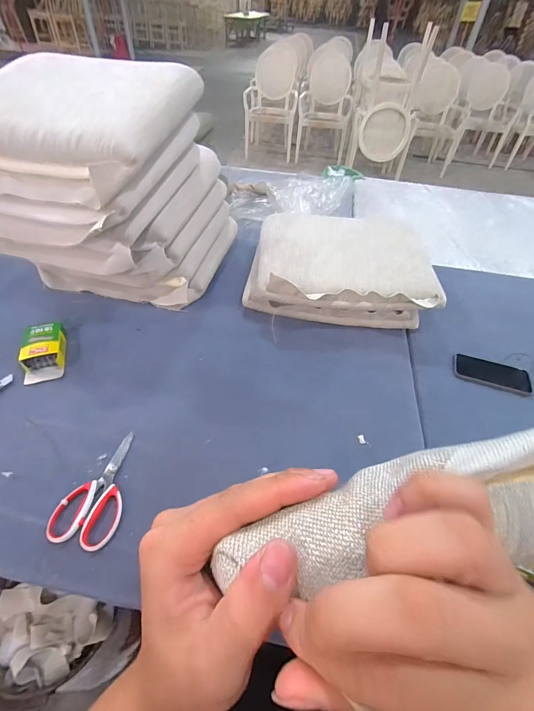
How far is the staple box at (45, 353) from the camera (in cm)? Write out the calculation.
Edge pixels: (42, 324), (42, 382)
Real size ≈ 13.0 cm
Size in the image = 382 - 324 = 58 px
Focal length ≈ 340 px
Distance = focal length * real size / size in the image = 340 * 13.0 / 58 = 76.2 cm
